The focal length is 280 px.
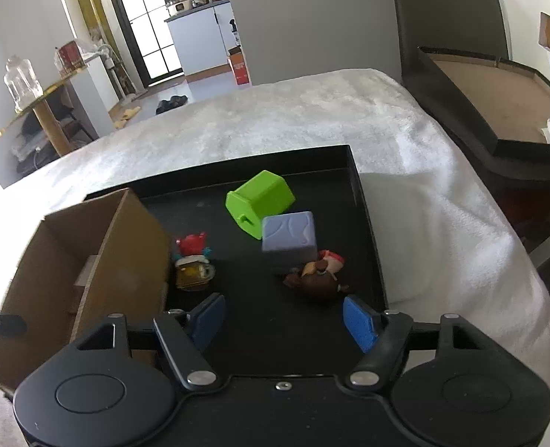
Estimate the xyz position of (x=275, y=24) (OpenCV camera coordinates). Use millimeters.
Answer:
(-8, -1029, 1159)

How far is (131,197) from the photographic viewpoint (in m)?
0.20

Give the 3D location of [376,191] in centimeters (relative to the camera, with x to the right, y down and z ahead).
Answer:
(11.0, -3.5, 28.6)

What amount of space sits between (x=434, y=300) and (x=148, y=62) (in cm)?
342.3

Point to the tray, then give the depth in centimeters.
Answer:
(365, 225), 23.1 centimeters

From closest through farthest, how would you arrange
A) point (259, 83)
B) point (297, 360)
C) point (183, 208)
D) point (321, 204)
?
point (297, 360) < point (321, 204) < point (183, 208) < point (259, 83)

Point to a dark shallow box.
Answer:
(480, 110)

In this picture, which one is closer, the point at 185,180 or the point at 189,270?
the point at 189,270

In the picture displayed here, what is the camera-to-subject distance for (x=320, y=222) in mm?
267

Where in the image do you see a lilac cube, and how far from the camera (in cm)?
(289, 236), 21.4 cm

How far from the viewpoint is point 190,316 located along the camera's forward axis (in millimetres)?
98

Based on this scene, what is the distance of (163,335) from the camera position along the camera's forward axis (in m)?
0.07

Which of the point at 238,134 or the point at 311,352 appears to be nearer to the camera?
the point at 311,352

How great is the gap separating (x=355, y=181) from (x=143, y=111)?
2443 millimetres

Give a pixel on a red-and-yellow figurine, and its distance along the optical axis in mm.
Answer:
(194, 266), 235 mm

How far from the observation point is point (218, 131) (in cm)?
48.0

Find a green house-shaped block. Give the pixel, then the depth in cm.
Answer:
(261,201), 24.2 cm

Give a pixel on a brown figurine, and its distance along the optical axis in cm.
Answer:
(318, 280), 20.0 cm

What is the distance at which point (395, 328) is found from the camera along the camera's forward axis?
0.259 ft

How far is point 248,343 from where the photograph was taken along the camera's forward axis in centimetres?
20.0

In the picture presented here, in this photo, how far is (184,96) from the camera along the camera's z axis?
1.97 metres

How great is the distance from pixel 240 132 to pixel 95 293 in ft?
1.23

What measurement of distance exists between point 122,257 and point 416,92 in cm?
61.8
